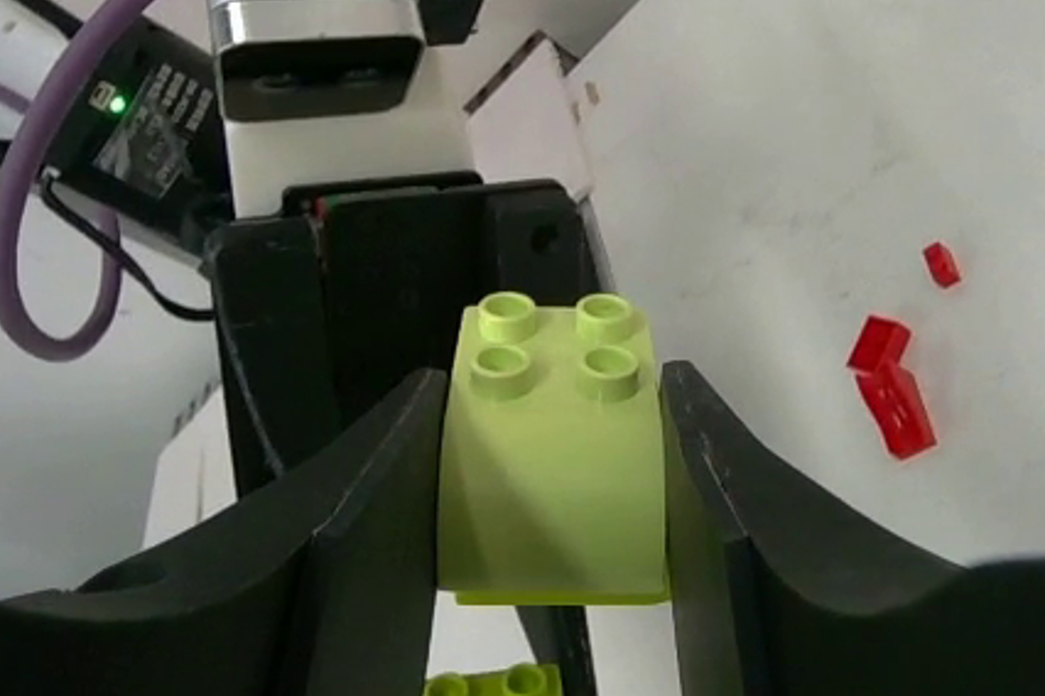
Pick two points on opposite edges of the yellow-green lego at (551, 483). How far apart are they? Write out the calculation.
Physical span ≈ 4.6 cm
Opposite edges: (551, 307), (551, 604)
Apparent span = 604 − 307 = 297 px
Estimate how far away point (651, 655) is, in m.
0.410
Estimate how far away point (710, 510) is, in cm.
8.9
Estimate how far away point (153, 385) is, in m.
0.980
